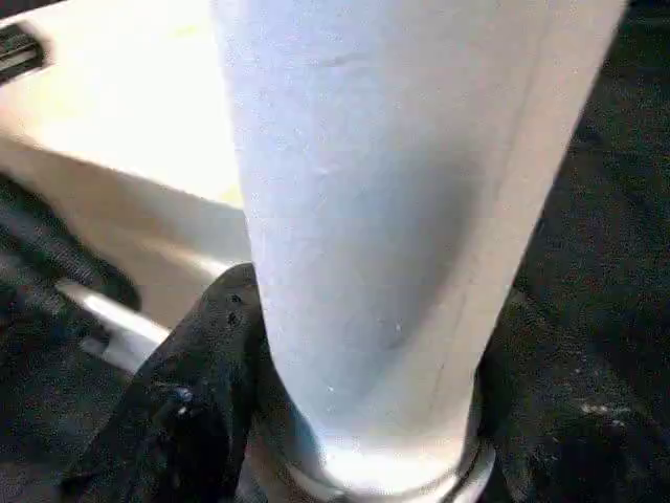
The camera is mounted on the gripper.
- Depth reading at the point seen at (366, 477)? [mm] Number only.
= 77
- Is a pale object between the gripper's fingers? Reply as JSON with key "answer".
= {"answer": "yes"}
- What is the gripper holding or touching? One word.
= Post
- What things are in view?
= A pale, tapered post-like object, black gripper fingers, a light-coloured panel and some dark, blurry items are in view.
